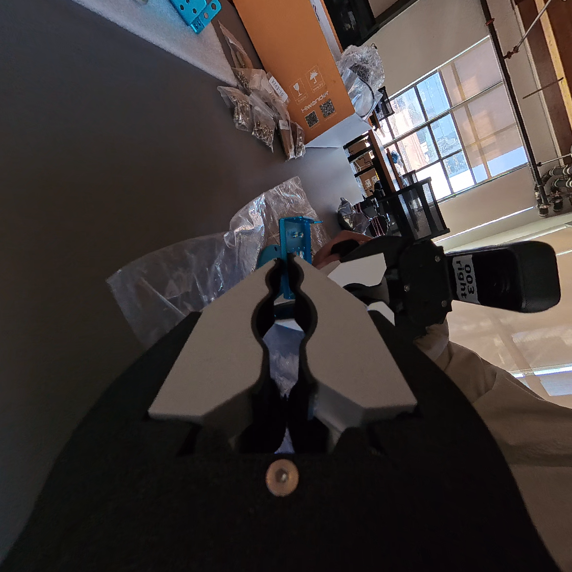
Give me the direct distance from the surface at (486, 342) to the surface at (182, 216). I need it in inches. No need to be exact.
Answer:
Roughly 135 in.
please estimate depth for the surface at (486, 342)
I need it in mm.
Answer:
Roughly 2816 mm.
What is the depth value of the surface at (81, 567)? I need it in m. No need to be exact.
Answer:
Roughly 0.04 m.
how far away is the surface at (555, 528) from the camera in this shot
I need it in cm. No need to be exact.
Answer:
Roughly 29 cm.
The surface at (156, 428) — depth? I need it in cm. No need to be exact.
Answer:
Roughly 6 cm.
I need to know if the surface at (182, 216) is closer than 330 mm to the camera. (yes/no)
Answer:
Yes.
